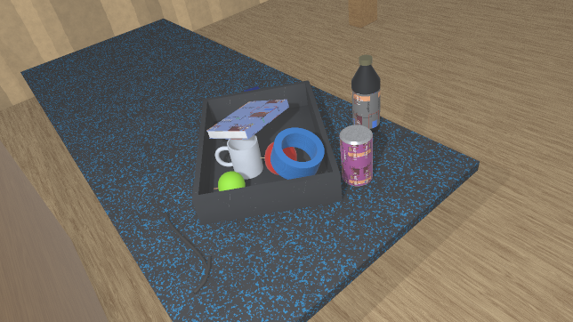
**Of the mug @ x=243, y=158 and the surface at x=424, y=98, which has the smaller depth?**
mug @ x=243, y=158

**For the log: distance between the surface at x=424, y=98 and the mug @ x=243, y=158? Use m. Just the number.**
2.187

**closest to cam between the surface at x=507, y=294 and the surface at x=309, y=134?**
surface at x=309, y=134

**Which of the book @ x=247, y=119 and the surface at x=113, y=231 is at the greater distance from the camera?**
surface at x=113, y=231

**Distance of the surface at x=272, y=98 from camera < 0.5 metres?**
no

